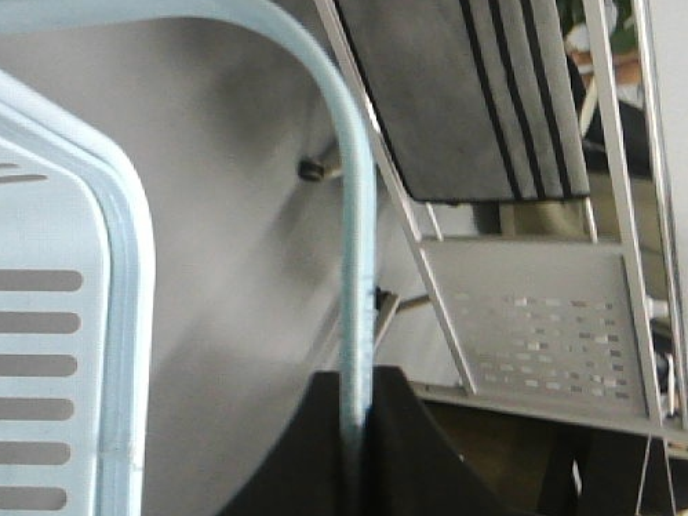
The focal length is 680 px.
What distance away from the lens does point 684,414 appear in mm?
1203

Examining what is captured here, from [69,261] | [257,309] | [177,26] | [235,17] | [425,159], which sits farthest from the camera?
[257,309]

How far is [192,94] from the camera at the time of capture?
1306 mm

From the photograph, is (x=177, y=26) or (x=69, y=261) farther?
(x=177, y=26)

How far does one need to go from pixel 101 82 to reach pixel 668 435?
117.5cm

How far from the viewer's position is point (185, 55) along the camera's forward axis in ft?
4.228

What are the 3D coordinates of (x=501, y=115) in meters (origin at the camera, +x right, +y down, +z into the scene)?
(0.220, -0.200, 0.948)

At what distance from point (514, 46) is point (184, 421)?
2.910 feet

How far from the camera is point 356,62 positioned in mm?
1015

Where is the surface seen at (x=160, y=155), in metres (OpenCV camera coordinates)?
(-0.334, -0.187, 1.243)

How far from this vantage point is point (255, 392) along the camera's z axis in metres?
1.457

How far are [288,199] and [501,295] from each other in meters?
0.558

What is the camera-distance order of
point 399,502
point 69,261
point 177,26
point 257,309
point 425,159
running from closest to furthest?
1. point 399,502
2. point 69,261
3. point 425,159
4. point 177,26
5. point 257,309

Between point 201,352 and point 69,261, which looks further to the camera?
point 201,352

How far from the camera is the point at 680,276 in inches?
39.82

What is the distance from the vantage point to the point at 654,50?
808 millimetres

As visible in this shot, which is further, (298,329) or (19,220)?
(298,329)

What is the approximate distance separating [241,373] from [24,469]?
1137 mm

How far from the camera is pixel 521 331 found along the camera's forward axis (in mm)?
1252

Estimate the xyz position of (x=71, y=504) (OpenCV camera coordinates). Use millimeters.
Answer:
(-109, 98, 277)

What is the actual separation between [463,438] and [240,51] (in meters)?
0.988

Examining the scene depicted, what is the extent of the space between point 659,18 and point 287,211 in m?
0.920

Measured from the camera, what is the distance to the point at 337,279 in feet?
5.602
